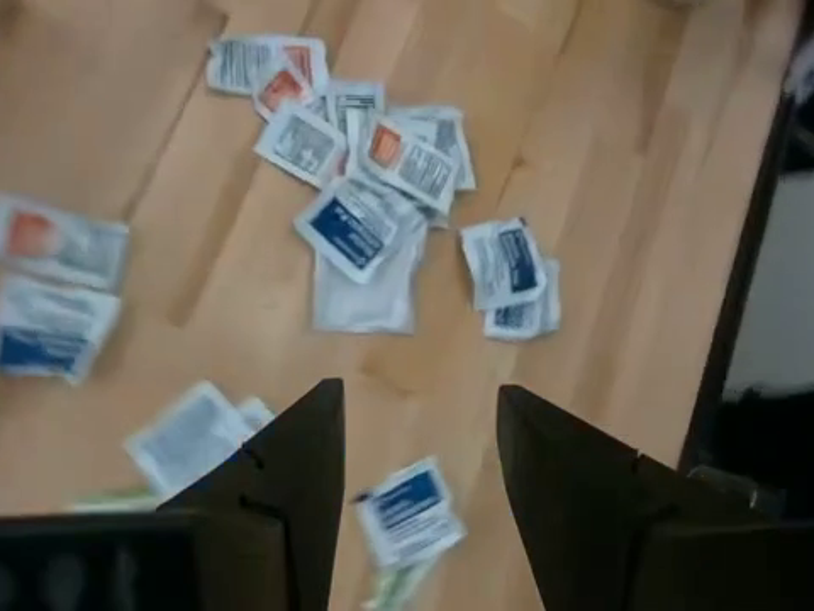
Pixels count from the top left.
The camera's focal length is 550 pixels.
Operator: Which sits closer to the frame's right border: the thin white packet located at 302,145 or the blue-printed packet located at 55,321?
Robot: the thin white packet
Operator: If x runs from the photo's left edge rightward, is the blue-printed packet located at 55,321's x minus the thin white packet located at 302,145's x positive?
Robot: no
